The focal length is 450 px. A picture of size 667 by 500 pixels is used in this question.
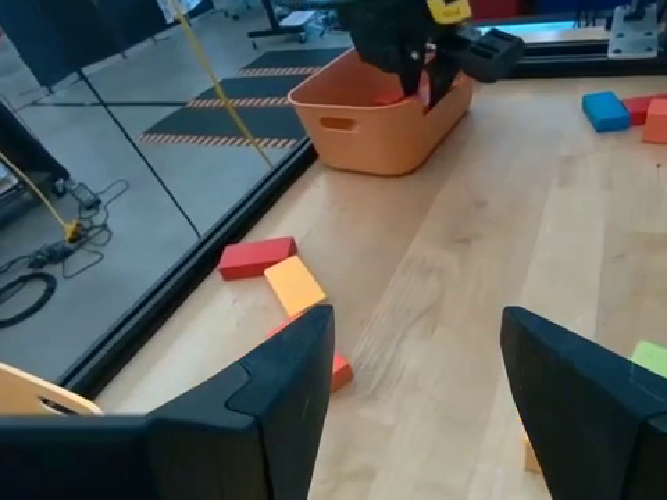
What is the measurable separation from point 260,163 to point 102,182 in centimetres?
99.9

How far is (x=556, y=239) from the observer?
320mm

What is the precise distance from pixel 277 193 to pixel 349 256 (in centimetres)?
13.2

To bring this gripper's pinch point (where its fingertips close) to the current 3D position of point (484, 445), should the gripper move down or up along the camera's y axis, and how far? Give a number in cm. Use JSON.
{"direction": "down", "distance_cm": 8.1}

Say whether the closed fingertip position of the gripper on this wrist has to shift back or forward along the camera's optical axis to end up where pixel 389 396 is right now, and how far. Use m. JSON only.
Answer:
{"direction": "forward", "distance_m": 0.153}

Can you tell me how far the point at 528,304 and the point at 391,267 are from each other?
0.11 meters

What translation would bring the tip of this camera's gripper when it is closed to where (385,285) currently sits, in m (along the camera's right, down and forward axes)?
(0.018, 0.006, 0.223)

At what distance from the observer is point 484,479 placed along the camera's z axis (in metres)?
0.21

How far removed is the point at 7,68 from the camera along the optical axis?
401.1 centimetres

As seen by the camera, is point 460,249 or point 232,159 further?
point 232,159

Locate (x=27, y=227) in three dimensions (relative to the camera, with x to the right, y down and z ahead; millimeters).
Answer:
(-1589, -119, 2497)

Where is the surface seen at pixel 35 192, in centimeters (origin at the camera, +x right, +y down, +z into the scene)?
(-155.2, -30.2, 250.5)

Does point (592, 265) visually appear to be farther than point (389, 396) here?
Yes

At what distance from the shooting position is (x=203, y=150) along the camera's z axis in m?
2.73

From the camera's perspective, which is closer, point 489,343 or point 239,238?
point 489,343

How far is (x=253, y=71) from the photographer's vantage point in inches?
142.55

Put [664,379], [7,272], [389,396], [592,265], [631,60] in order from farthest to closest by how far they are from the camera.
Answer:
[7,272], [631,60], [592,265], [389,396], [664,379]

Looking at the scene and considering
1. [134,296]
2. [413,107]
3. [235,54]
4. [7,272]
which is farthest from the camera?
[235,54]

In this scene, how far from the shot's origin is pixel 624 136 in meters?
0.40

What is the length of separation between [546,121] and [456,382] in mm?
325

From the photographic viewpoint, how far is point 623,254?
0.29 m

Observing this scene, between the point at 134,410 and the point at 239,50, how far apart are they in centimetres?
435.6

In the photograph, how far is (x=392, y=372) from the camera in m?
0.27

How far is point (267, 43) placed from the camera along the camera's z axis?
414.4 cm

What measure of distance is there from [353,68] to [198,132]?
2632 mm

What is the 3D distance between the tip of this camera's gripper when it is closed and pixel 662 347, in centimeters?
19.3

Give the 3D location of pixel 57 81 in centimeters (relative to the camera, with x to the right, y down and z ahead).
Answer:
(-252.0, -155.2, 438.4)
